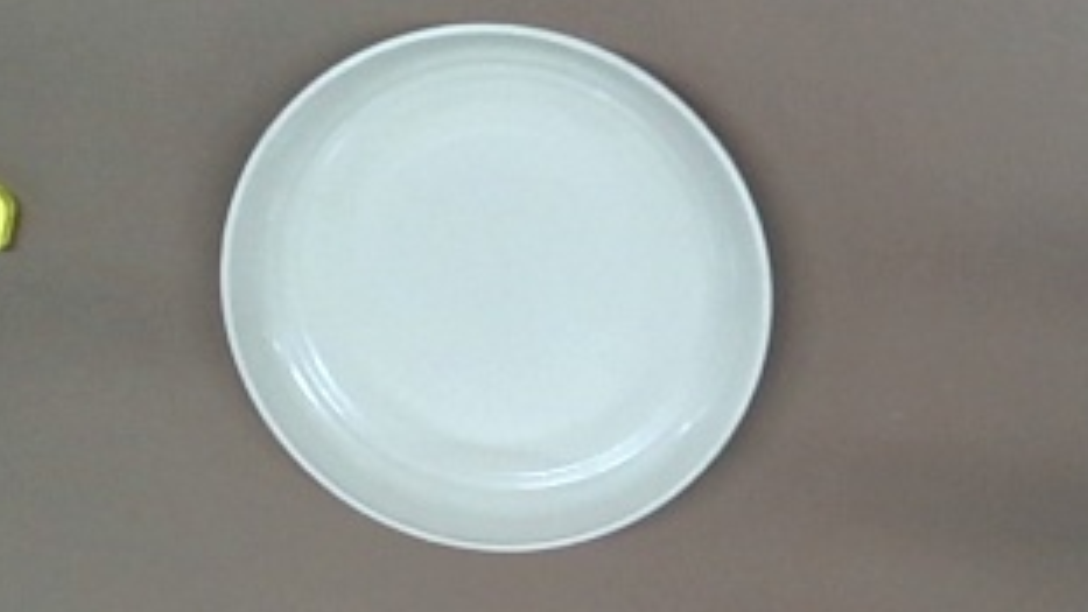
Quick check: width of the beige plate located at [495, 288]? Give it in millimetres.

Something like 200 millimetres.

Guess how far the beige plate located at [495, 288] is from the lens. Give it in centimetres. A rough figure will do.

About 51 centimetres.

